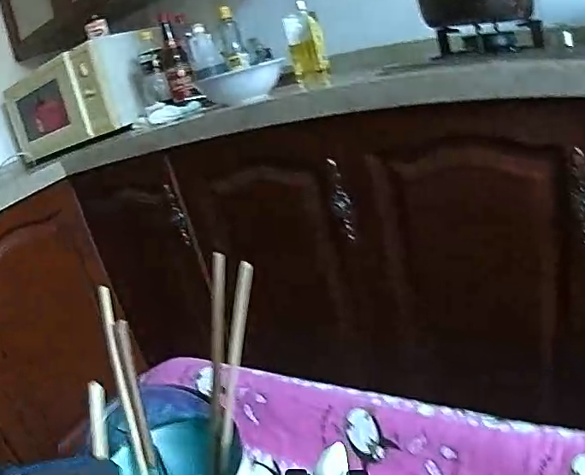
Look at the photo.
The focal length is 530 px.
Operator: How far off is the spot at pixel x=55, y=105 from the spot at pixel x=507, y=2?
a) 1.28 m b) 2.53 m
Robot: a
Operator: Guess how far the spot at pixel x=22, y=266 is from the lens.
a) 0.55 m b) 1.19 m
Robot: b
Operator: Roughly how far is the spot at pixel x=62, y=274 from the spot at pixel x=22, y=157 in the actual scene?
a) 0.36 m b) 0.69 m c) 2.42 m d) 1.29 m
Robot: b
